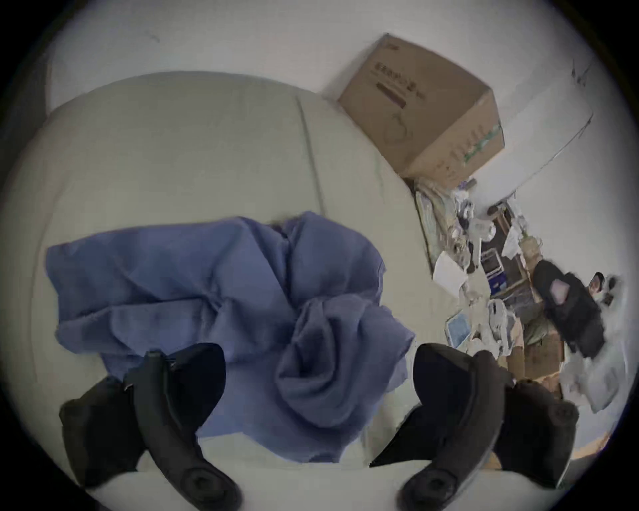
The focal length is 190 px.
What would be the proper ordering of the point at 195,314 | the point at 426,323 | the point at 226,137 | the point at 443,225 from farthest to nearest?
the point at 443,225 > the point at 426,323 > the point at 226,137 > the point at 195,314

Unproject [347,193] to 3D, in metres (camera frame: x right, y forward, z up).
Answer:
(0.057, 0.376, 0.130)

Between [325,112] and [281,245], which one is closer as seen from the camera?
[281,245]

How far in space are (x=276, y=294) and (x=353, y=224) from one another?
8.36 inches

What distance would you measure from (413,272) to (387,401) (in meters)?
0.259

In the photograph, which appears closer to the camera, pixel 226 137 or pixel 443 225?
pixel 226 137

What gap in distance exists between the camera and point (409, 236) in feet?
1.430

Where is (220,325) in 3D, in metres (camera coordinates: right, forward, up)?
(-0.093, 0.154, -0.064)

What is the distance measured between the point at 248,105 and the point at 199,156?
26.8 cm

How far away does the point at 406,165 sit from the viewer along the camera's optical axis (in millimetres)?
582

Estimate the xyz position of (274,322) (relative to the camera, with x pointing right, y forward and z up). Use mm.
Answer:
(-46, 179, -66)

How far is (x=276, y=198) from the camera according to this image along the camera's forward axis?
27.8 centimetres

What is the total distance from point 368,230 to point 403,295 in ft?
0.463

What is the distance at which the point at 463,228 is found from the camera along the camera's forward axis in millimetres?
579

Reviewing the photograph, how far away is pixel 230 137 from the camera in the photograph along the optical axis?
0.289 meters

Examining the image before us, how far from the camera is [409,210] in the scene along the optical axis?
504 millimetres

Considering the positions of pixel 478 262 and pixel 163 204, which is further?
pixel 478 262

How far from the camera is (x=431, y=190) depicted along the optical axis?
554mm

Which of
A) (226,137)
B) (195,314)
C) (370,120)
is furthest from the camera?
(370,120)

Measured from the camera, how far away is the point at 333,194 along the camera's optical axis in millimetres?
351

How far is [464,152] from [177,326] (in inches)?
37.98

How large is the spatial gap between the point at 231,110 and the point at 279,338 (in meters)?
0.488

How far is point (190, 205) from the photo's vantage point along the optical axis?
20.3 centimetres
